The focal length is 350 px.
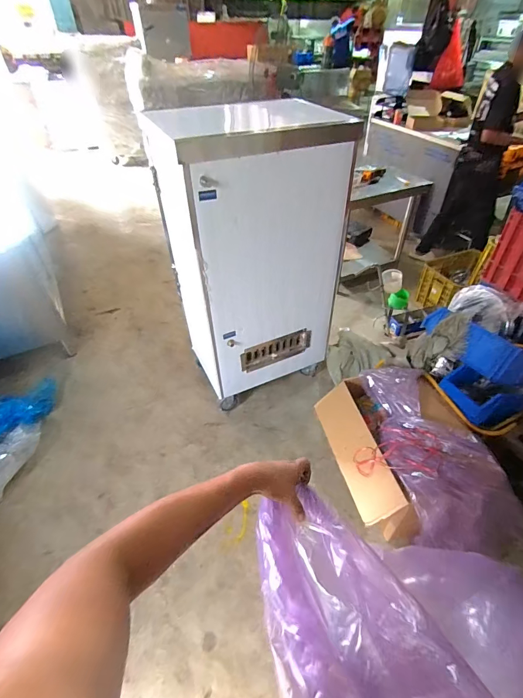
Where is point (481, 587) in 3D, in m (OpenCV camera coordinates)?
(0.653, 0.708, 1.003)

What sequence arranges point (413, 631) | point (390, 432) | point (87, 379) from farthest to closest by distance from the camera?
point (87, 379), point (390, 432), point (413, 631)

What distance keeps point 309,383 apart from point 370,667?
157.4cm

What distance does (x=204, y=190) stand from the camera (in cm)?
116.0

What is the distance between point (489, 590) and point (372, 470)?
48.4cm

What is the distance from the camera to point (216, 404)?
6.154ft

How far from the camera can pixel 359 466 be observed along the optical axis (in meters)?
1.373

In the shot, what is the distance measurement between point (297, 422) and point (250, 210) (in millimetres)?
1190

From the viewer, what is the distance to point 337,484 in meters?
1.607

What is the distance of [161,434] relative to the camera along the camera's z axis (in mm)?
1827

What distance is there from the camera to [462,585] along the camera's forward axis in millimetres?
1017

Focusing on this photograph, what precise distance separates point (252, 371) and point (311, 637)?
1290 millimetres

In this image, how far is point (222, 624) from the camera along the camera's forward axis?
4.135 feet

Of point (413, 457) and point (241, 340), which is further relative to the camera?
point (241, 340)

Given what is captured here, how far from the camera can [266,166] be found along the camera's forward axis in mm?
1215

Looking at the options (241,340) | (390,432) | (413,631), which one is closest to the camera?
(413,631)

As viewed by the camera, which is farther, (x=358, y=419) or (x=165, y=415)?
(x=165, y=415)

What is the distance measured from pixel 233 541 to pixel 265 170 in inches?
55.55

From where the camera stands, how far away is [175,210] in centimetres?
159.2

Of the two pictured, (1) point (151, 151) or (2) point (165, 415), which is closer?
(1) point (151, 151)

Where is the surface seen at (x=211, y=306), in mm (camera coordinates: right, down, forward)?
(-201, -170, 1442)

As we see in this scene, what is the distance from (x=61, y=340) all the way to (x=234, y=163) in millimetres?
1769

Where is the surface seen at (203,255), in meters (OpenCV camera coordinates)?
(-0.205, -0.333, 1.283)
